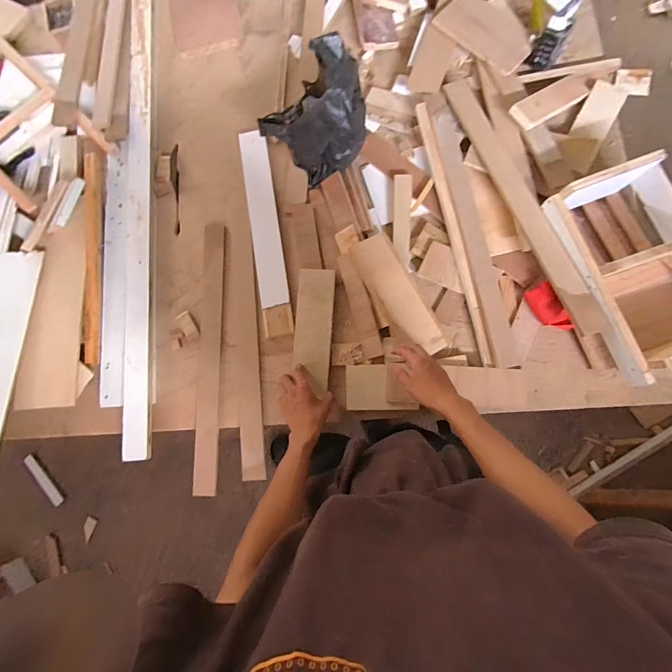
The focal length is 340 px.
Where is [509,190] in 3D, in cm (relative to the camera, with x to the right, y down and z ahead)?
(34.4, -29.0, 69.6)

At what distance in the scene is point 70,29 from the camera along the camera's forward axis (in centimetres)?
89.7

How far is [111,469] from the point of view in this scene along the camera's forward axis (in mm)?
1500

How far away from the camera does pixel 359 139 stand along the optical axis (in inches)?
28.10

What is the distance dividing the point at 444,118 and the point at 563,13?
0.305m

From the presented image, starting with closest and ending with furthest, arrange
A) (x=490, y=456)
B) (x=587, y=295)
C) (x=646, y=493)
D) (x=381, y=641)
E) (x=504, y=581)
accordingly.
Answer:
1. (x=381, y=641)
2. (x=504, y=581)
3. (x=490, y=456)
4. (x=587, y=295)
5. (x=646, y=493)

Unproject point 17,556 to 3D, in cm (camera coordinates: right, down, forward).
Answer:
(-134.9, 93.1, 141.3)

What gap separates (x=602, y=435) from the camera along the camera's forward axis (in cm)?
138.7

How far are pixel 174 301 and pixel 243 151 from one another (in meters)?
0.393

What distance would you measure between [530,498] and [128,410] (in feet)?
2.429

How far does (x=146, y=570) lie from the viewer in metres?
1.400

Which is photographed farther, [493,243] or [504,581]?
[493,243]

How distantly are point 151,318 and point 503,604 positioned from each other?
0.779m

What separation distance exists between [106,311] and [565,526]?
0.912 metres

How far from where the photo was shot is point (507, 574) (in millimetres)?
303

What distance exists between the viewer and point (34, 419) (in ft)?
2.372

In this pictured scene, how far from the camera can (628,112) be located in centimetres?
166.9

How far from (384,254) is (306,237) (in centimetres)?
18.8

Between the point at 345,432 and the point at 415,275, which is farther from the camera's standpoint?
the point at 345,432

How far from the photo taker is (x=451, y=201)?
0.725 meters

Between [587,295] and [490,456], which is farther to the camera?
[587,295]

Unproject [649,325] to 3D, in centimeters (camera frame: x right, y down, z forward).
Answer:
(63.2, -2.2, 72.0)

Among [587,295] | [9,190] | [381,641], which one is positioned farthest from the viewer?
[9,190]
